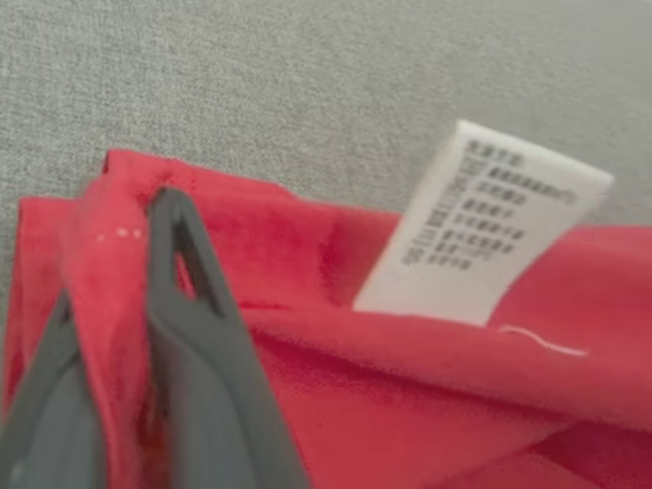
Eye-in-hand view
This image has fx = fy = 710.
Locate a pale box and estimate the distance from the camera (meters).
not in the image
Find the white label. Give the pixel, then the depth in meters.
(482, 223), 0.11 m
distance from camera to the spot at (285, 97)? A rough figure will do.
approx. 0.20 m
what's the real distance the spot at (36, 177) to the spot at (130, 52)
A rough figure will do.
approx. 0.06 m
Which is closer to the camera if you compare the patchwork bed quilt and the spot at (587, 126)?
no patchwork bed quilt in view
